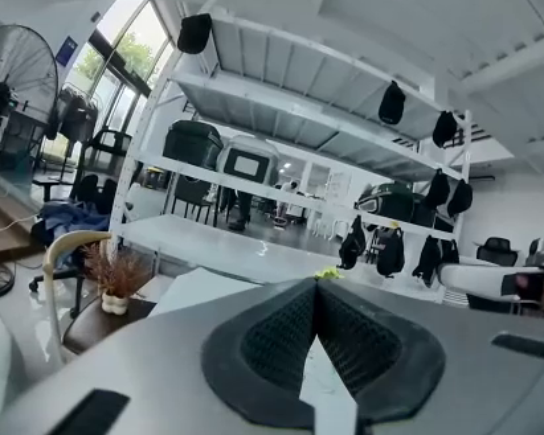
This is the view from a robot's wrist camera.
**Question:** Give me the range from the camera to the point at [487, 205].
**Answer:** 2866 millimeters

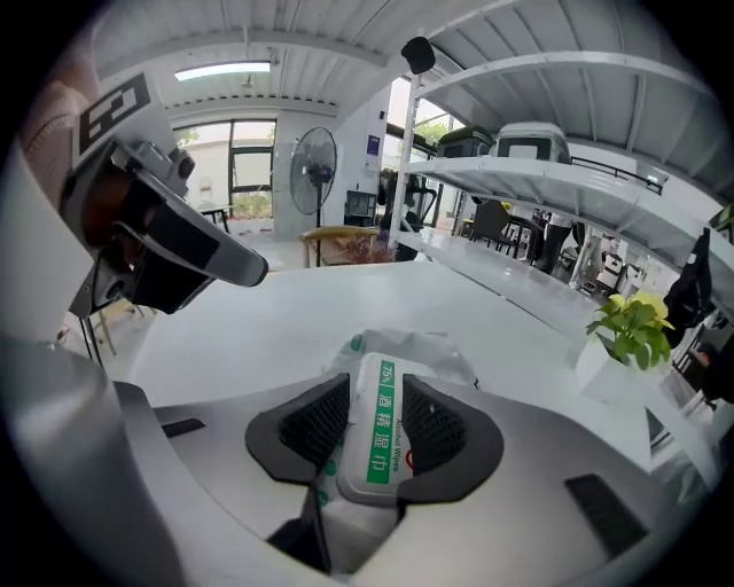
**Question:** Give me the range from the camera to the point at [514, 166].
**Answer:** 360 millimeters

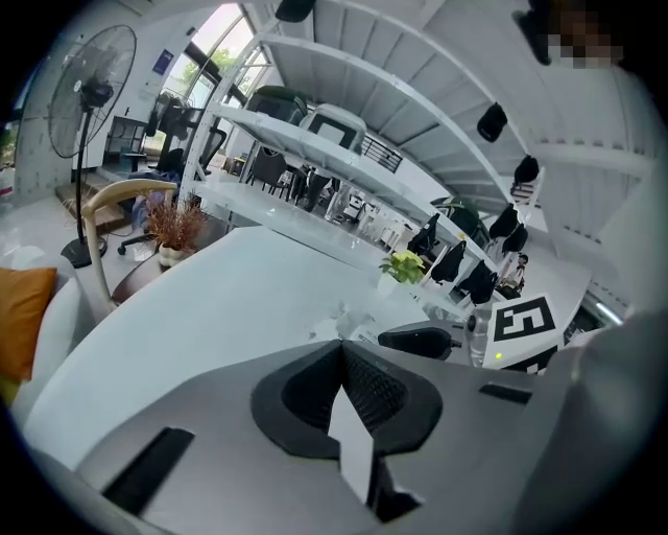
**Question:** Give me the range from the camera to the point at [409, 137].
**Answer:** 803 millimeters

